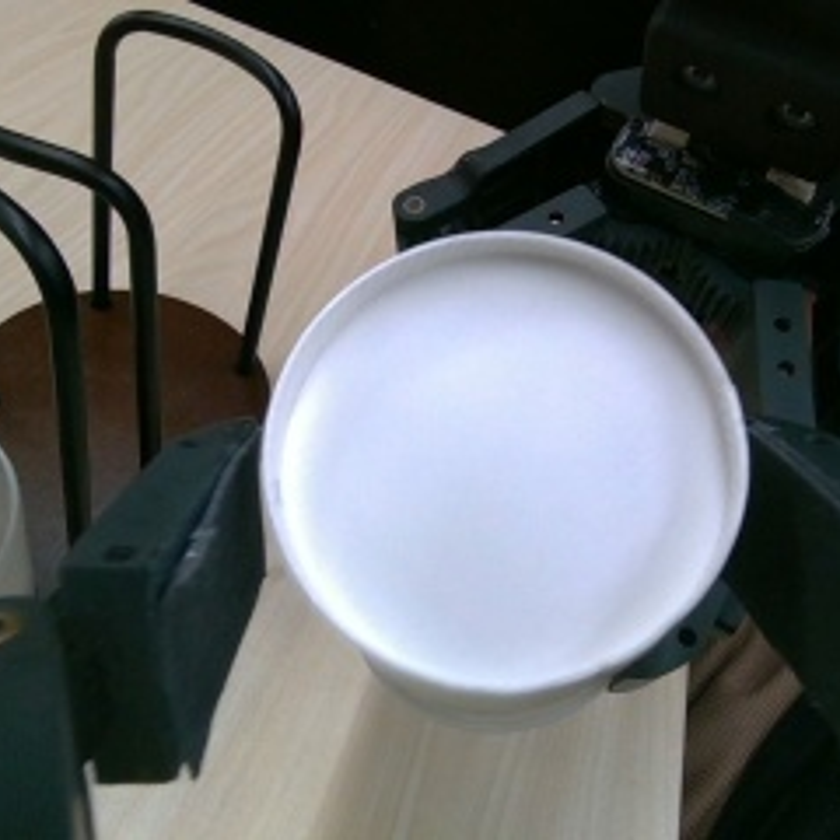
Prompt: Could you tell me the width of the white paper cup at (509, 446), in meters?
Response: 0.05 metres

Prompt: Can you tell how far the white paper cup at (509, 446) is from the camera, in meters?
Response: 0.09 metres

